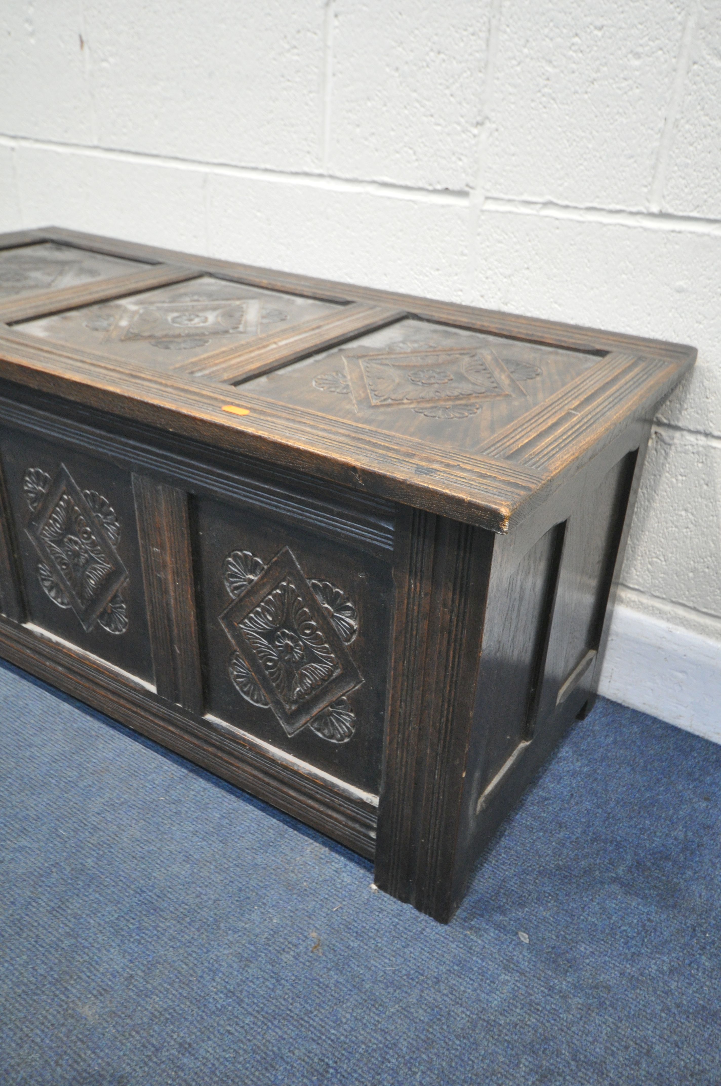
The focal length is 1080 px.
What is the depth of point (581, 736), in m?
1.417
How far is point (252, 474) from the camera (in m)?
1.064
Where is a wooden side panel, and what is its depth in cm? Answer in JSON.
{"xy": [554, 645], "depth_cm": 121.1}
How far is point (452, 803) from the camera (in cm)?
107.3
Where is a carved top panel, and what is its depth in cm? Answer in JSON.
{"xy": [427, 383], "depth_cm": 112.5}
